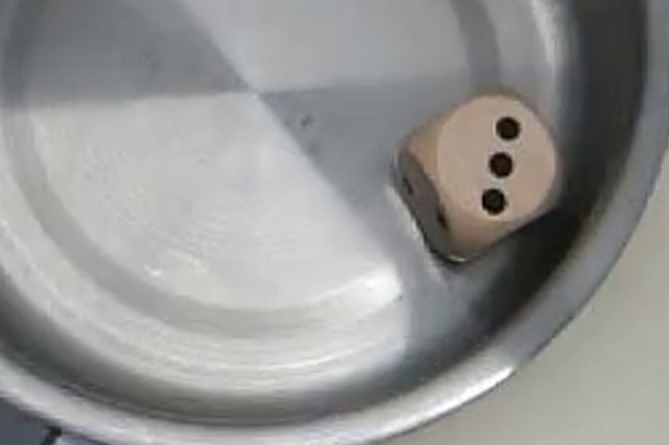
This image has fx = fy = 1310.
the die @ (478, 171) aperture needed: 3.6 cm
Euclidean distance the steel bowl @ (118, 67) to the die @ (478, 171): 9.1 cm
